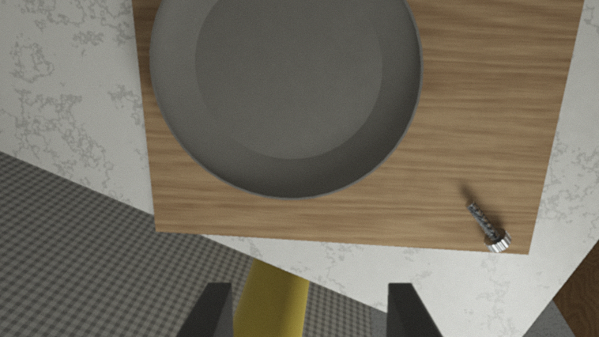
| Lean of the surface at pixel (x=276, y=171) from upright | 64° |
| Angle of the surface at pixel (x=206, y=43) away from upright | 90° |
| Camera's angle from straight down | 23° |
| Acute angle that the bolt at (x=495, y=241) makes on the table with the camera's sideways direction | 51° |
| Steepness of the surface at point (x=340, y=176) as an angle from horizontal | 39° |
